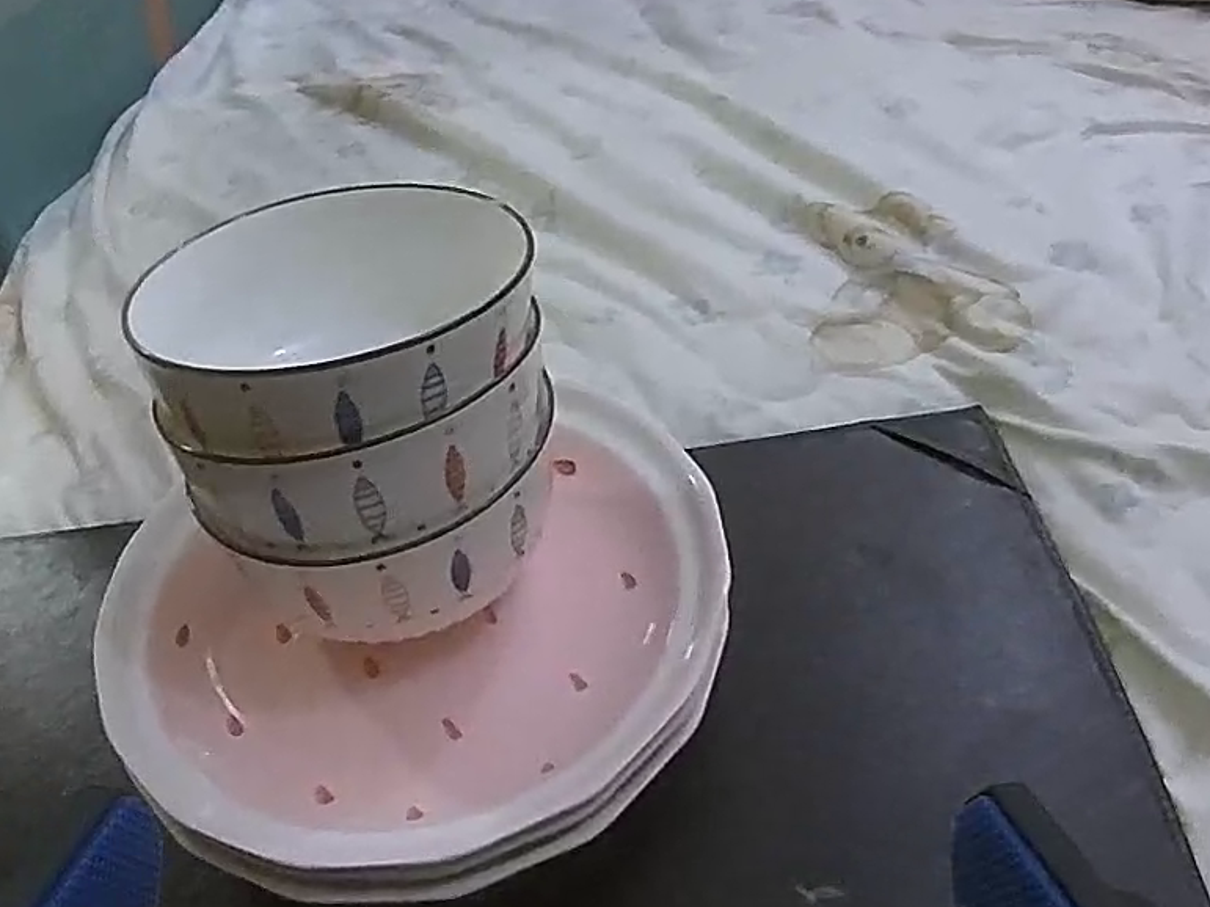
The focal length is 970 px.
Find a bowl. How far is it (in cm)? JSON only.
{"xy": [361, 498], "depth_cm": 23.4}
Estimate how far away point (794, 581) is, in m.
0.32
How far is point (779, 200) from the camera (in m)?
0.49
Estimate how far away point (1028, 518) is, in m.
0.33
